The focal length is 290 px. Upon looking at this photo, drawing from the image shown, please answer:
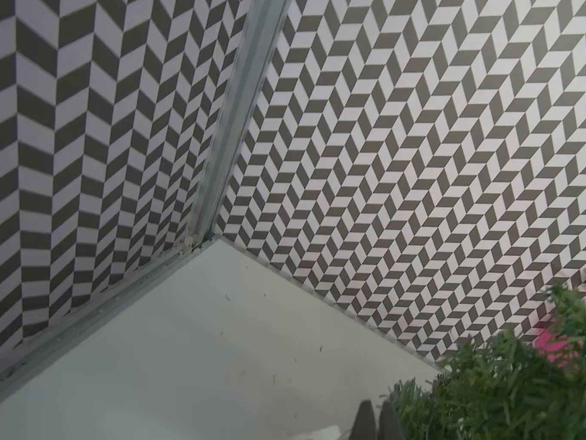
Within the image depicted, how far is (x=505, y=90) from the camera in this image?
34.8 centimetres

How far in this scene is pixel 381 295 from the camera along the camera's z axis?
1.732 feet

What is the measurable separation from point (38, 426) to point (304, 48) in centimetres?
46.8

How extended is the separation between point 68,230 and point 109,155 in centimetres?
8.6

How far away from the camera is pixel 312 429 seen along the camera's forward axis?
14.33 inches

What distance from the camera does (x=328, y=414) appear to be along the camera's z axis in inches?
15.23

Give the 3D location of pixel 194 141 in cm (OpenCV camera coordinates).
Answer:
(-13.6, -10.5, 46.6)

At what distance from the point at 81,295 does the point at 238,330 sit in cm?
19.3

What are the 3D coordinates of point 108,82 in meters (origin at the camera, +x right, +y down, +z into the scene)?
(-0.161, -0.115, 0.307)

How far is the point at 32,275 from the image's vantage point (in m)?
0.345

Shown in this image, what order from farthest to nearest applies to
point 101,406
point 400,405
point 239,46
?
point 239,46
point 101,406
point 400,405

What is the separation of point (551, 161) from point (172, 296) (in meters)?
0.570

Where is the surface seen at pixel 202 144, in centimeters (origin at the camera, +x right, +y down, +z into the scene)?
(-13.0, -10.6, 48.4)

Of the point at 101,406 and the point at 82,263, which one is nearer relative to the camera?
the point at 101,406

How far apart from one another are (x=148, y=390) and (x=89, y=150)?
237 millimetres

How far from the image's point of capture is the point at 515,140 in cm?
36.4

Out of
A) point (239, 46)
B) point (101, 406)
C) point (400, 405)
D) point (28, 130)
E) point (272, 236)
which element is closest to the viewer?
point (400, 405)

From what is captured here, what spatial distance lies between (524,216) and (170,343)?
533 mm

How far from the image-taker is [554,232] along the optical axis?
1.271 ft

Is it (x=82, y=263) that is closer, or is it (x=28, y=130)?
(x=28, y=130)

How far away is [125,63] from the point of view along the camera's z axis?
0.312 meters

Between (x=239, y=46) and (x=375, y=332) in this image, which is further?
(x=375, y=332)

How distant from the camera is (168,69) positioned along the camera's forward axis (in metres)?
0.358
